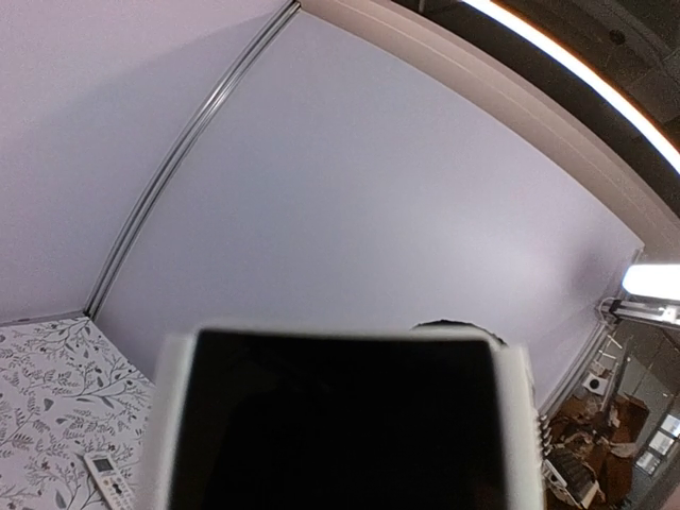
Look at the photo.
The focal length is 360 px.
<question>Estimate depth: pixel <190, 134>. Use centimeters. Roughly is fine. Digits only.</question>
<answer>77</answer>
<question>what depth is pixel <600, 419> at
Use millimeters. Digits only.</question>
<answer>521</answer>
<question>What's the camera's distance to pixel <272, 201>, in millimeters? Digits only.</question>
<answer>757</answer>
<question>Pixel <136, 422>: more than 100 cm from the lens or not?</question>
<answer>no</answer>
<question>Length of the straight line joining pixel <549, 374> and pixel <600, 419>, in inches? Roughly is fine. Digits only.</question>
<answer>7</answer>
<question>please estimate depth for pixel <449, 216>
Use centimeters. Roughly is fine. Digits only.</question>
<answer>72</answer>
